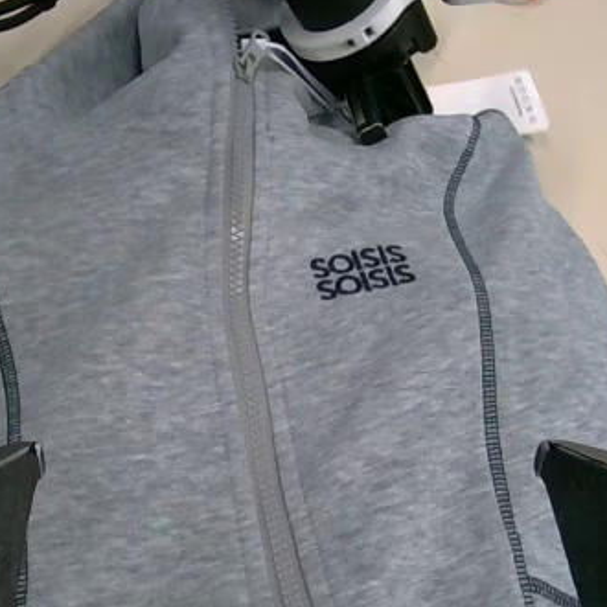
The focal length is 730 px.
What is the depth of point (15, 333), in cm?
26.7
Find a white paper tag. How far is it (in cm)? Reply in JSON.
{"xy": [512, 91], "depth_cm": 47.7}
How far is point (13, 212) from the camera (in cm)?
29.3
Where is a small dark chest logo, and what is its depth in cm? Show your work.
Pixel: (368, 269)
Edge pixels: (318, 279), (406, 262)
Apparent span = √((406 − 318)² + (279 − 262)²) = 90 px
Actual span ≈ 3.9 cm
Depth = focal length × actual span / apparent span = 730 × 3.9 / 90 = 31.6 cm
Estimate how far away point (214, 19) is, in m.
0.32
